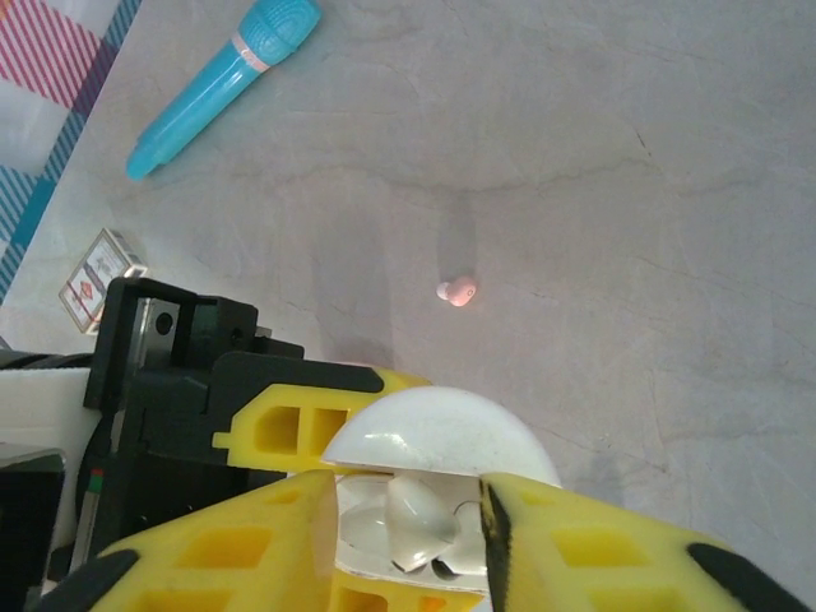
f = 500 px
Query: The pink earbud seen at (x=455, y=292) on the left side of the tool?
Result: no
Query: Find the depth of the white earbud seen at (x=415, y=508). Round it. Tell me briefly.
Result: It's roughly 10 centimeters from the lens.
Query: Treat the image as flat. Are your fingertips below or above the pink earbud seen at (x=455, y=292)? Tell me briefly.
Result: The fingertips appear below the pink earbud seen at (x=455, y=292) in the image.
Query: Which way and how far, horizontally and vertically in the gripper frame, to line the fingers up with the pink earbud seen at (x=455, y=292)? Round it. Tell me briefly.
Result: Shift 3 centimeters to the right and 7 centimeters down.
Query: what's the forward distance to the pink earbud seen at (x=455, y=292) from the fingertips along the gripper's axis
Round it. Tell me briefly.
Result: The pink earbud seen at (x=455, y=292): 24 centimeters.
